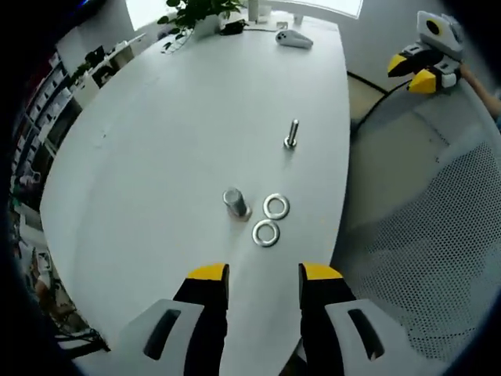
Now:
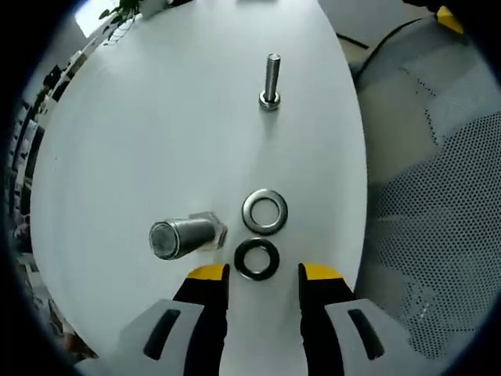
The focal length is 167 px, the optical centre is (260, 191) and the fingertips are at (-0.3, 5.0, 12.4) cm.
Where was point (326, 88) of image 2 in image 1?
[329, 139]
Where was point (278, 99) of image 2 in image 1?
[295, 144]
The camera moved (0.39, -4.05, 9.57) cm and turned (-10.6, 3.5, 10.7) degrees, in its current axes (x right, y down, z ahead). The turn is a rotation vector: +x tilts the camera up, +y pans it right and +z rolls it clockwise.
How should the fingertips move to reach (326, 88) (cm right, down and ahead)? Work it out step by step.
Match in image 1: (329, 139)
Lens distortion: too large to triangulate
Depth: about 15.7 cm
Right of the camera: about 7.8 cm
Down from the camera: about -12.0 cm
Offset = (right, down, depth) - fingertips = (7.8, -12.0, 15.7) - (-0.3, 5.0, 12.4) = (8.1, -17.0, 3.3) cm
Would closing now pinch that exact spot? no
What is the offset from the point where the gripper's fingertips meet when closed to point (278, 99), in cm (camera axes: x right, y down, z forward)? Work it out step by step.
Match in image 1: (295, 144)
Lens distortion: too large to triangulate
Depth: about 13.8 cm
Right of the camera: about 1.6 cm
Down from the camera: about -8.5 cm
Offset = (right, down, depth) - fingertips = (1.6, -8.5, 13.8) - (-0.3, 5.0, 12.4) = (1.9, -13.5, 1.4) cm
Would closing now pinch that exact spot? no
